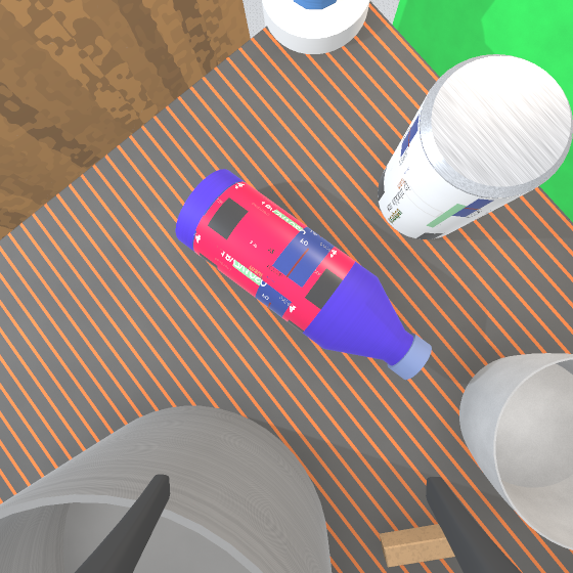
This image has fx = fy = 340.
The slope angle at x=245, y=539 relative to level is 90°.
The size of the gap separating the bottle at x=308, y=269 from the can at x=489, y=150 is 4.5 centimeters.
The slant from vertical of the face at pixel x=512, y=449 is 90°.
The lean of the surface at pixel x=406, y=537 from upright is 0°.
